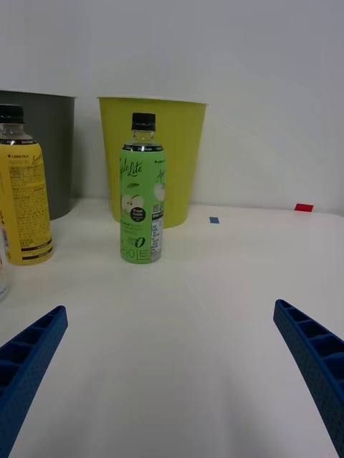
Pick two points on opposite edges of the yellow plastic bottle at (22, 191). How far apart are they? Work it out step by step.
Actual size ≈ 20.7 cm
Edge pixels: (14, 105), (29, 265)
Apparent size = √((29 - 14)² + (265 - 105)²) = 161 px
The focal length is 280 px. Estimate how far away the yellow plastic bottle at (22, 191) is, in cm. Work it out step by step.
Distance = focal length · actual size / apparent size = 280 · 20.7 / 161 = 36.0 cm
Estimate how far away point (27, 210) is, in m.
0.363
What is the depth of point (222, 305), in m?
0.339
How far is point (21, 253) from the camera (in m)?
0.383
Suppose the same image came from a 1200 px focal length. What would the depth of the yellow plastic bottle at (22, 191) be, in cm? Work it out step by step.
Distance = focal length · actual size / apparent size = 1200 · 20.7 / 161 = 154.3 cm
